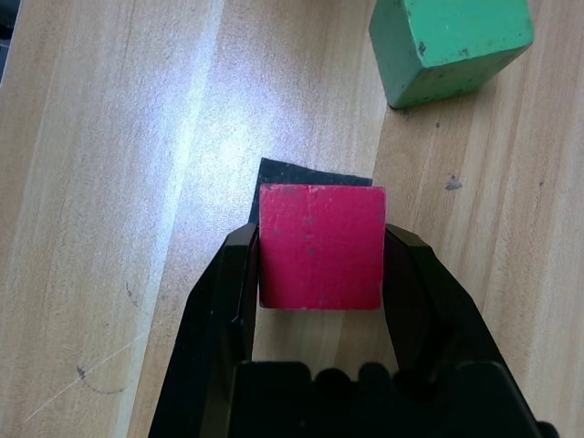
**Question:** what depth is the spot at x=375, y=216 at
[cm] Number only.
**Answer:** 11.8

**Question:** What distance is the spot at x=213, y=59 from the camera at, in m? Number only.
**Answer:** 0.162

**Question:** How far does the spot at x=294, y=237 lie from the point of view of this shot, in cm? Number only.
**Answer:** 11.8

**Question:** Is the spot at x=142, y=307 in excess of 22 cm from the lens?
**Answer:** no

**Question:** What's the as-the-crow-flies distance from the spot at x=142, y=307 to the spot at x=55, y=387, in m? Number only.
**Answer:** 0.049

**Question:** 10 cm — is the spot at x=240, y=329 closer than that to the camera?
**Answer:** yes

